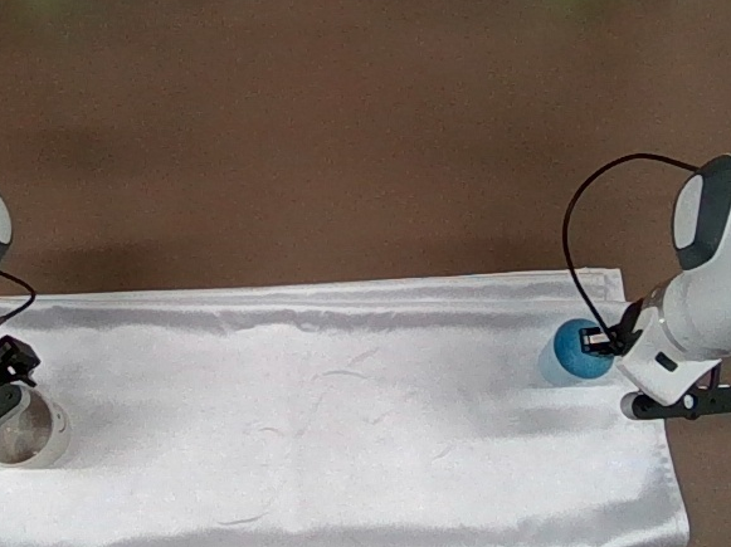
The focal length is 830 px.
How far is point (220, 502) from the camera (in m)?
1.008
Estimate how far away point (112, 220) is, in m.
1.146
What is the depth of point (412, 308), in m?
1.069
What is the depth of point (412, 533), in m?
0.989
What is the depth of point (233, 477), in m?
1.016
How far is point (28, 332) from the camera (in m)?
1.079
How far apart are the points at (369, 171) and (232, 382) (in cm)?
34.9
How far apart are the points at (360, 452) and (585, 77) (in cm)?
62.8
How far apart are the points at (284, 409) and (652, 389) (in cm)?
44.2
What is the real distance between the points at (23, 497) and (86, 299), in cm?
25.6
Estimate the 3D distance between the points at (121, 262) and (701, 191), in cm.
71.8
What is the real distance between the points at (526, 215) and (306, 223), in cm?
30.1
